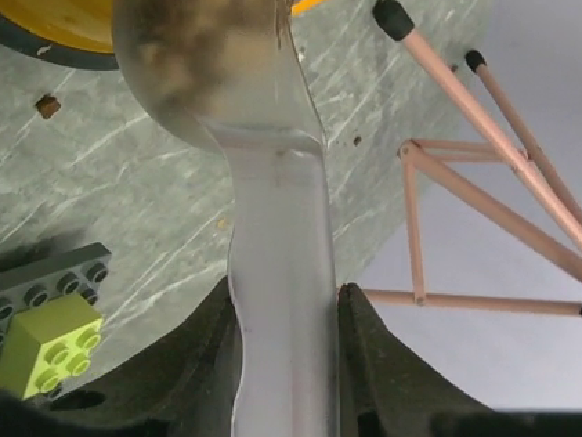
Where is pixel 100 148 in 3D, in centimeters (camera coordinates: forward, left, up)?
(25.8, 8.1, 3.0)

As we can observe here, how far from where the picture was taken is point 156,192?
12.55 inches

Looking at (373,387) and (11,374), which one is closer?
(373,387)

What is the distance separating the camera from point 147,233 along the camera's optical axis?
337mm

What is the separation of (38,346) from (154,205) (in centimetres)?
10.6

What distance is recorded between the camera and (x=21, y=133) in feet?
0.710

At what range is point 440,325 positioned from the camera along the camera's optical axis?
1.088 m

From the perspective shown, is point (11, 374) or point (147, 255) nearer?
point (11, 374)

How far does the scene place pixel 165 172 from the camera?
31.2cm

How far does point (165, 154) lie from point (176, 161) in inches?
0.50

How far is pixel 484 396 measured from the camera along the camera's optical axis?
104.6 centimetres

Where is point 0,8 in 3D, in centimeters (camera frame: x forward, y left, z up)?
(17.4, 8.3, 6.0)

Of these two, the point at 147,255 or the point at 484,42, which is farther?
the point at 484,42

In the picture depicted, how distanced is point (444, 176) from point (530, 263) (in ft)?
2.053

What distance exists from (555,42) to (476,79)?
0.182m

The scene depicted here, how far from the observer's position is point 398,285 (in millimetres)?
1112

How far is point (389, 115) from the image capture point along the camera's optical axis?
587 millimetres
